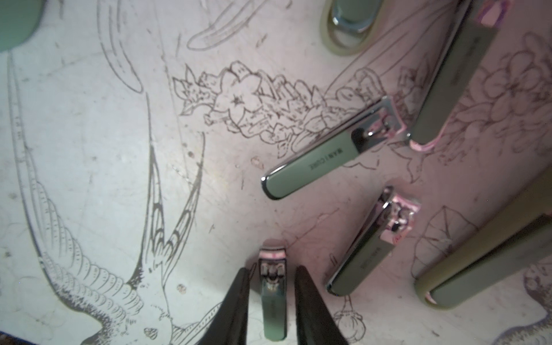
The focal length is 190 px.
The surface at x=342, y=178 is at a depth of 8 cm.
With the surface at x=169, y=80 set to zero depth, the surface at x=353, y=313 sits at 3 cm.
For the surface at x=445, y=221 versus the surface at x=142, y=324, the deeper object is the surface at x=142, y=324.
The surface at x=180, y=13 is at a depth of 7 cm.
